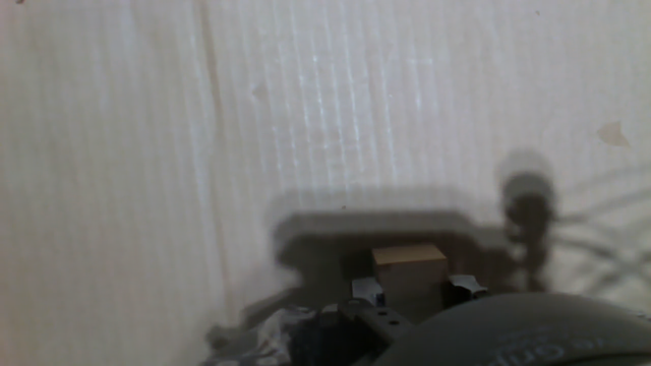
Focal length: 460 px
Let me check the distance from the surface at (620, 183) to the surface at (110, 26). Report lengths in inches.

About 10.1in, straight-line.

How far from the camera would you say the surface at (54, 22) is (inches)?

Around 8.4in.

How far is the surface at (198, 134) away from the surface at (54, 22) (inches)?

Around 3.3in.

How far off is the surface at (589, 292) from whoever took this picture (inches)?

Close to 9.0in.

